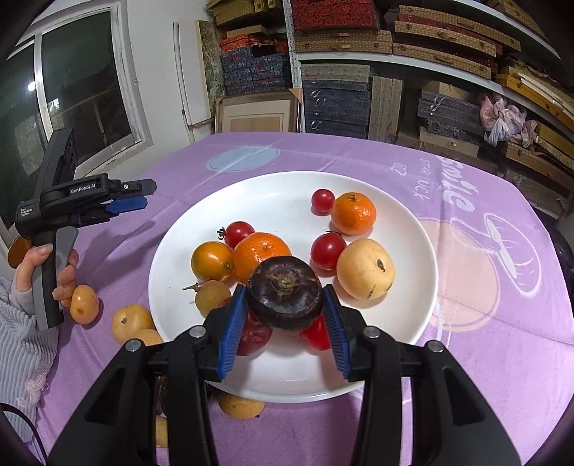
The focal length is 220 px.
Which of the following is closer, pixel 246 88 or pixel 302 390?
pixel 302 390

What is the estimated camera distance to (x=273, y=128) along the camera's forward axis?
4.013 ft

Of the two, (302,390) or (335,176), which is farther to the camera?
(335,176)

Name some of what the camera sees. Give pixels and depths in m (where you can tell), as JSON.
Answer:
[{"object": "dark purple mangosteen", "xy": [285, 298], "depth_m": 0.107}, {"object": "window", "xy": [72, 90]}, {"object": "white plate", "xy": [287, 194], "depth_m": 0.281}, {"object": "yellow pear-like fruit", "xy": [365, 269], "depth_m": 0.147}]

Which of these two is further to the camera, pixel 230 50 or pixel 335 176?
pixel 230 50

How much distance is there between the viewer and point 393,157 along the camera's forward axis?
0.403 metres

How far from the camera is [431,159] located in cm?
39.3

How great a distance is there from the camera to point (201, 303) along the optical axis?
157 mm

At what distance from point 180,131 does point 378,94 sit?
1255 mm

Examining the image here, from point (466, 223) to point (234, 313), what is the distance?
0.317m

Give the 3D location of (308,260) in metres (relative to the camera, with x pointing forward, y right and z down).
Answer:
(0.206, 0.023, 0.023)

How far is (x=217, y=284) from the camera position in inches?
6.43

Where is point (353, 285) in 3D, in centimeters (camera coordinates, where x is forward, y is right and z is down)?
(15.1, 5.0, 3.6)

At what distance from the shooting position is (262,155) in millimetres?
452

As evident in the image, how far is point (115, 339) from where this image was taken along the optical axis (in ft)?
0.450

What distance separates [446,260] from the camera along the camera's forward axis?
193mm

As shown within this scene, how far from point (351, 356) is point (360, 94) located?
127.2cm

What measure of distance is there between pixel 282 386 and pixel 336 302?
0.063 metres
